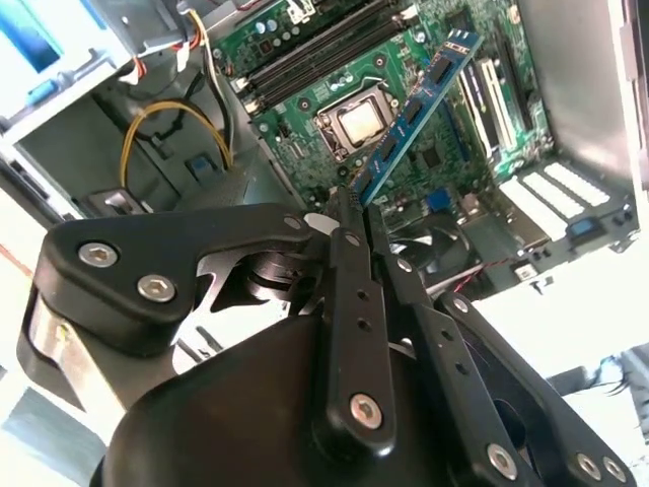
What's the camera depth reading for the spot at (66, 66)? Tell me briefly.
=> Looking through the camera, the spot at (66, 66) is about 20.3 cm away.
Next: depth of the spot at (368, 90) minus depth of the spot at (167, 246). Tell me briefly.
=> The difference in camera distance, the spot at (368, 90) minus the spot at (167, 246), is 27.0 cm.
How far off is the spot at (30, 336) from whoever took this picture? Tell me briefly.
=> Looking through the camera, the spot at (30, 336) is about 8.1 cm away.
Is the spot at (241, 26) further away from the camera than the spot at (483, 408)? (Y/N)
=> Y
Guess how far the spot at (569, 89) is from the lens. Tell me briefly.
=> The z-distance from the camera to the spot at (569, 89) is 32.2 cm.
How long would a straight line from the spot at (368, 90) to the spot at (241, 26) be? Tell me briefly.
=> The 3D distance between the spot at (368, 90) and the spot at (241, 26) comes to 11.9 cm.
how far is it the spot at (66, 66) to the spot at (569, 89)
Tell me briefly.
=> The distance separating the spot at (66, 66) and the spot at (569, 89) is roughly 35.3 cm.
